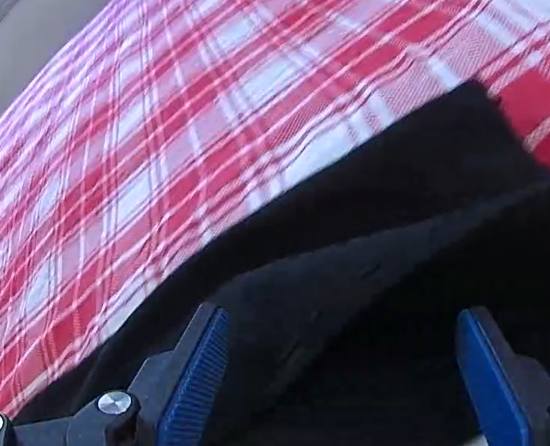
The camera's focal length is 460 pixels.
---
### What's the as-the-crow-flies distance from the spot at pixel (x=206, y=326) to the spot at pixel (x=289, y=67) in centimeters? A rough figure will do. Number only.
31

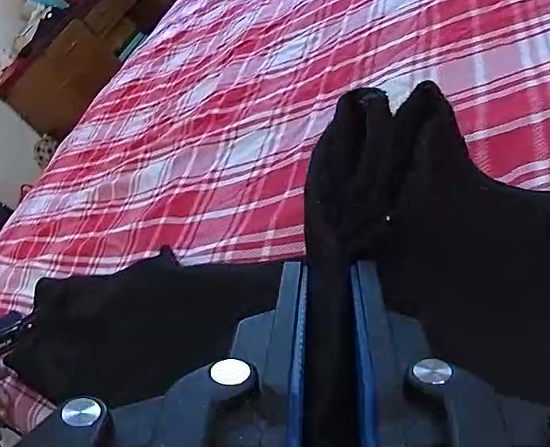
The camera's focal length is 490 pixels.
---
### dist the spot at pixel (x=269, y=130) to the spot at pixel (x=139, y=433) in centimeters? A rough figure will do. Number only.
43

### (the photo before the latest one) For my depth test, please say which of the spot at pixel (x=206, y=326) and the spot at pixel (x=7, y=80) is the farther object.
spot at pixel (x=7, y=80)

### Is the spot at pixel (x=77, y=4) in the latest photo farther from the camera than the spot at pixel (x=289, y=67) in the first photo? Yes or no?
yes

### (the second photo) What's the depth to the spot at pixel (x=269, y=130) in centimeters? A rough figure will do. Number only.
48

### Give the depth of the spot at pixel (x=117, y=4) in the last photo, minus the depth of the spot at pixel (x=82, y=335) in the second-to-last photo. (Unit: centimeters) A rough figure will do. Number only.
190

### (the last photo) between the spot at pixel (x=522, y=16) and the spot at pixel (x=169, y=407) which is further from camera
spot at pixel (x=522, y=16)

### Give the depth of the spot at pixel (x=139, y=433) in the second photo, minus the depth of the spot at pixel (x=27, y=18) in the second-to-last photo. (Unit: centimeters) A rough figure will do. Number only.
-192

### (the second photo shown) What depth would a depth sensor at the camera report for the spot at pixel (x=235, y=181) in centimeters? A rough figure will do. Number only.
47

